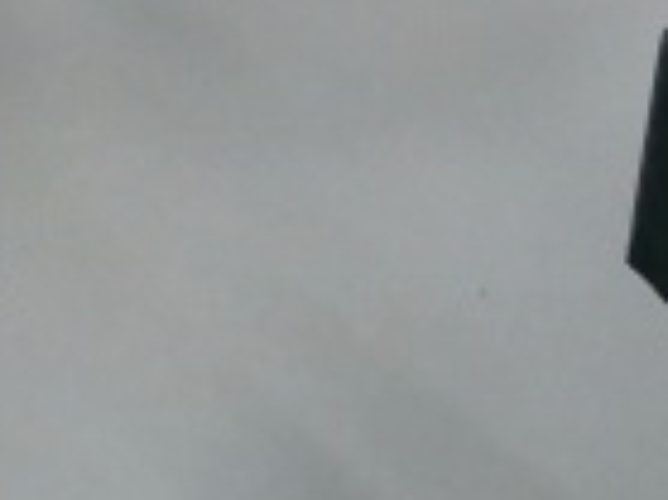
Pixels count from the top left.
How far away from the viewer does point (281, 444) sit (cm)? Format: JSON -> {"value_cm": 18}
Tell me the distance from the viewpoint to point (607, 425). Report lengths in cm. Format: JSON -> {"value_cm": 17}
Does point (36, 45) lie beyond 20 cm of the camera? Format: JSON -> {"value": true}
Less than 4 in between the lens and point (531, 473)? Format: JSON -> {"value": false}
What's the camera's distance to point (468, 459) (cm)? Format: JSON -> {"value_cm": 17}
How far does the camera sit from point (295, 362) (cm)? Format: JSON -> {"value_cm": 18}
